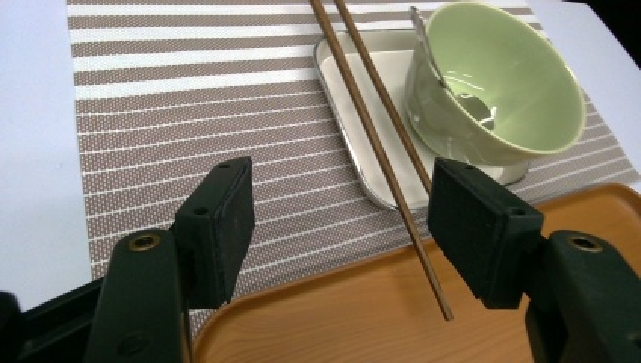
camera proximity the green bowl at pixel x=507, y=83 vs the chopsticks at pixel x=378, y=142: chopsticks
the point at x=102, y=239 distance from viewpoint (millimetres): 167
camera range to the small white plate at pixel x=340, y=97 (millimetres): 249
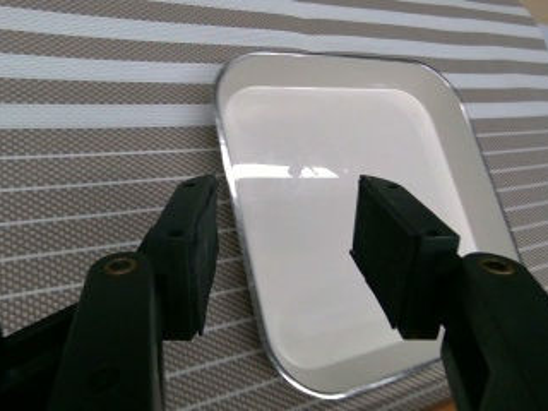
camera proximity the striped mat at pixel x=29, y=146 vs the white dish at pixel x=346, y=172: striped mat
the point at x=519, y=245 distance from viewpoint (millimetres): 224
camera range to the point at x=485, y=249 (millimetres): 204
